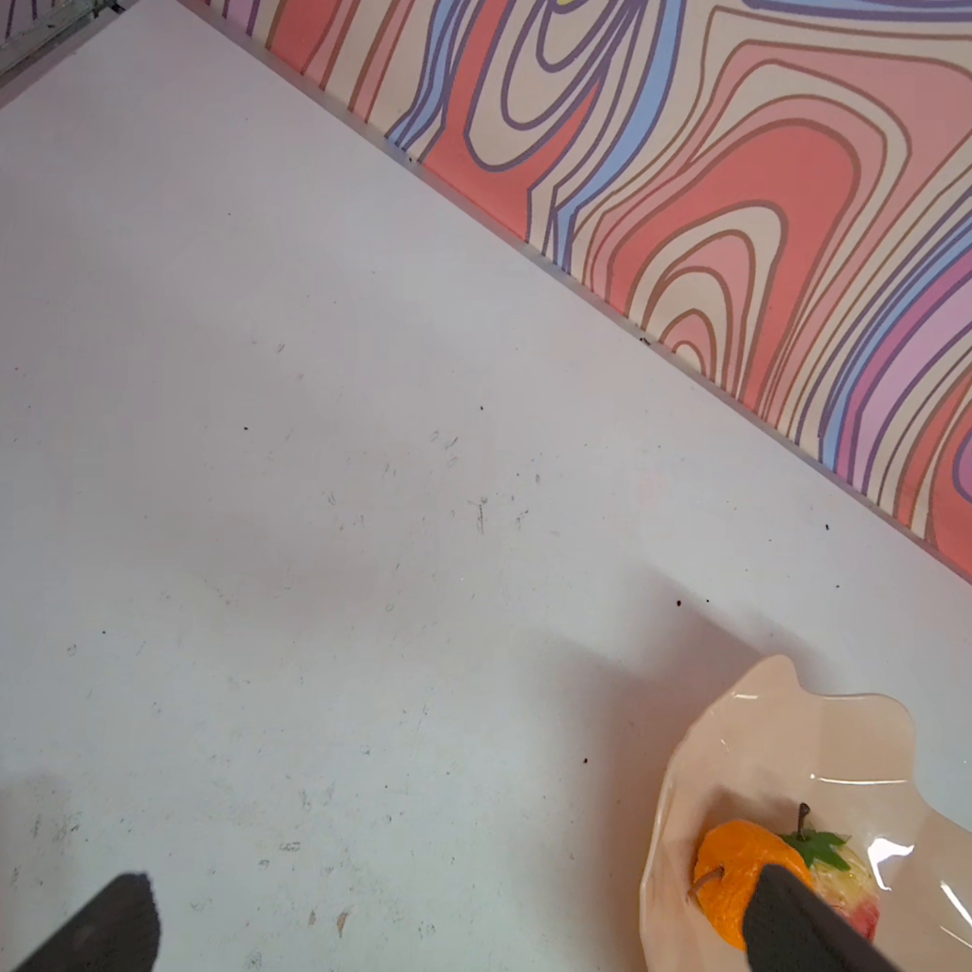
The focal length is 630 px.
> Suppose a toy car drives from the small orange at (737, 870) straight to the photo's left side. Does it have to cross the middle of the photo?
yes
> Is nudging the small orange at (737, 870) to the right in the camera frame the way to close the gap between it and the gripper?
no
